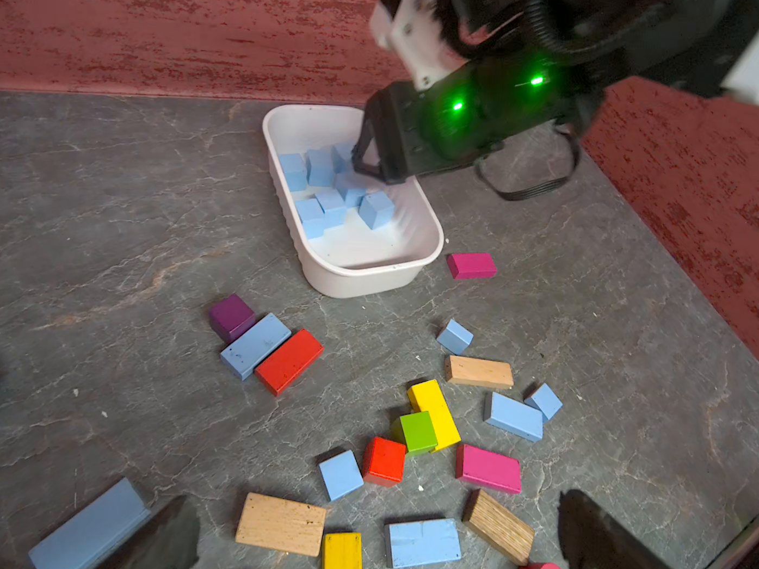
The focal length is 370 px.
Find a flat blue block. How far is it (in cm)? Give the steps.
Location: (421, 541)
Opposite edges: (389, 547), (459, 537)
Size in pixels = sqrt((459 - 389)**2 + (547 - 537)**2) = 71 px
Actual size ~ 6.0 cm
Distance from the camera = focal length * actual size / size in pixels = 370 * 6.0 / 71 = 31.3 cm
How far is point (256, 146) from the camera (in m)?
0.492
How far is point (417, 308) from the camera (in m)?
0.437
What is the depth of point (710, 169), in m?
0.629
